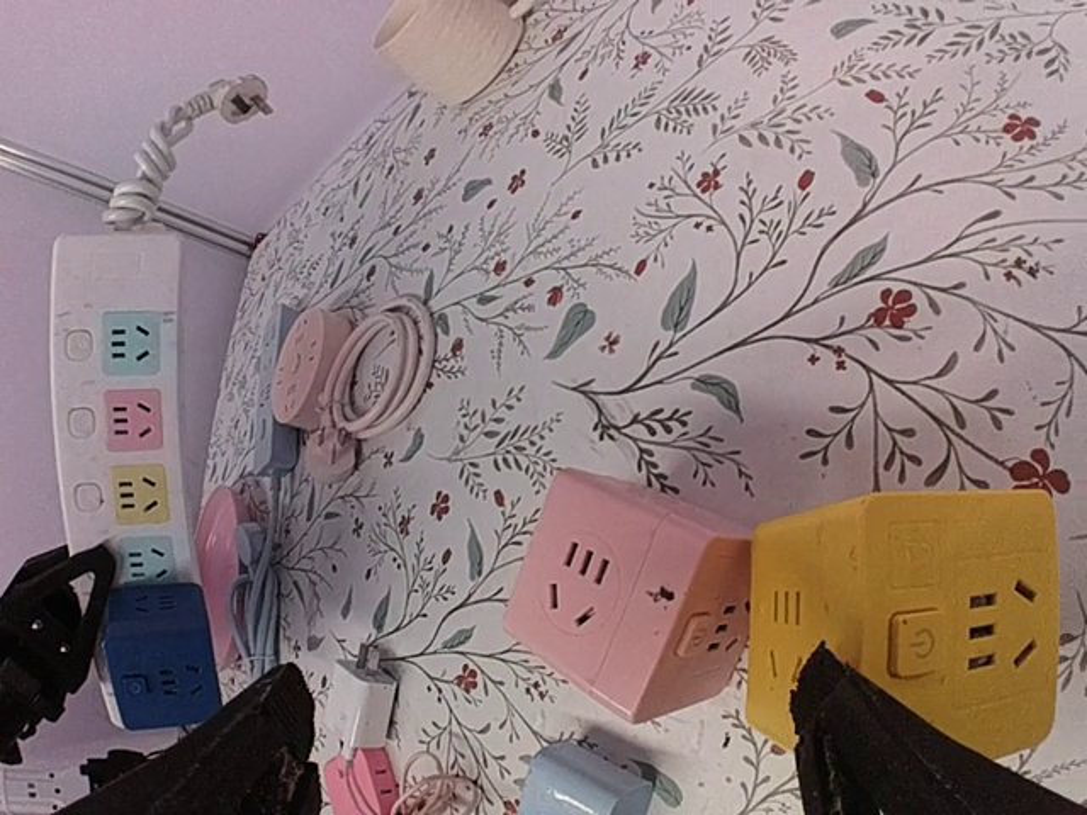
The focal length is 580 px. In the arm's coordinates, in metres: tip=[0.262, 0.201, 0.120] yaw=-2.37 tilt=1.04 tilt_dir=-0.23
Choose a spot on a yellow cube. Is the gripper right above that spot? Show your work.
Yellow cube: pixel (911, 612)
Going straight down, the gripper lands at: (784, 648)
Error right in the image ≈ 0.055 m
Error up in the image ≈ 0.009 m
Image right, in the arm's axes = (cos(yaw), sin(yaw)) = (cos(-2.37), sin(-2.37)) = (-0.717, -0.697)
Image up, in the arm's axes = (-sin(yaw), cos(yaw)) = (0.697, -0.717)
Move = error right × image right + error up × image up = 0.055 × (-0.717, -0.697) + 0.009 × (0.697, -0.717) = (-0.033, -0.045) m
New position = tip + move = (0.262, 0.201) + (-0.033, -0.045) = (0.229, 0.156) m
Distance to move = √((-0.033)² + (-0.045)²) = 0.056 m
Lined up (within 0.02 m)? 0.056 ≥ 0.02, so no
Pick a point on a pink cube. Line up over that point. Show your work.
Pink cube: pixel (636, 588)
Going straight down, the gripper lands at: (784, 648)
Error right in the image ≈ -0.019 m
Error up in the image ≈ 0.022 m
Image right, in the arm's axes = (cos(yaw), sin(yaw)) = (cos(-2.37), sin(-2.37)) = (-0.717, -0.697)
Image up, in the arm's axes = (-sin(yaw), cos(yaw)) = (0.697, -0.717)
Move = error right × image right + error up × image up = -0.019 × (-0.717, -0.697) + 0.022 × (0.697, -0.717) = (0.029, -0.003) m
New position = tip + move = (0.262, 0.201) + (0.029, -0.003) = (0.291, 0.198) m
Distance to move = √(0.029² + (-0.003)²) = 0.029 m
Lined up to begin with (within 0.02 m)? 0.029 ≥ 0.02, so no
